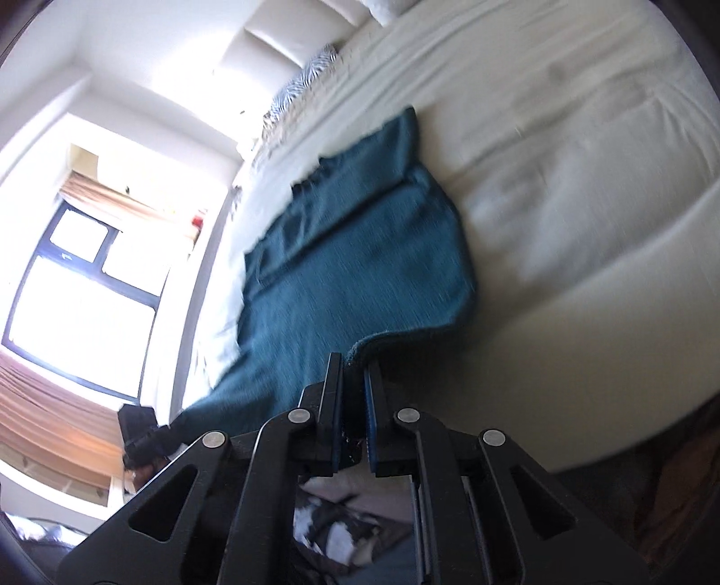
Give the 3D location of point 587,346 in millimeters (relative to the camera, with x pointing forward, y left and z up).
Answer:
(136, -159, -37)

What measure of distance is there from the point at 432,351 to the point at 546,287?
10.9 cm

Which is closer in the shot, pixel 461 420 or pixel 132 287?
pixel 461 420

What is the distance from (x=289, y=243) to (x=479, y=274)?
0.371 metres

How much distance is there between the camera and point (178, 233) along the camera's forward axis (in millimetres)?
2373

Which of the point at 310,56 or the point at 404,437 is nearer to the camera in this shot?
the point at 404,437

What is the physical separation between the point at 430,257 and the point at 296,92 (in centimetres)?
162.1

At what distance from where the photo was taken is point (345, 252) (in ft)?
1.221

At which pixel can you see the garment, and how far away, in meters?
(351,279), 0.344 meters

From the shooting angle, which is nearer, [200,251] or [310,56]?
[310,56]

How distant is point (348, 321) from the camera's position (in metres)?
0.320

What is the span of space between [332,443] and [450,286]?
187 millimetres

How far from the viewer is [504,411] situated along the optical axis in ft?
0.542

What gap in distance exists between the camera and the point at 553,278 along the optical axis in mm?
169

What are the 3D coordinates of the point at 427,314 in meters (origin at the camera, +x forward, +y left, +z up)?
(0.237, -0.066, -0.020)

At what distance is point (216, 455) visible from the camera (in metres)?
0.059

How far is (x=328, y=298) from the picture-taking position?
1.196 ft

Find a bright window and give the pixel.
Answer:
(76, 288)

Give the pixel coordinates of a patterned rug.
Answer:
[341, 535]

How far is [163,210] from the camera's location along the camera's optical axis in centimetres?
230.9
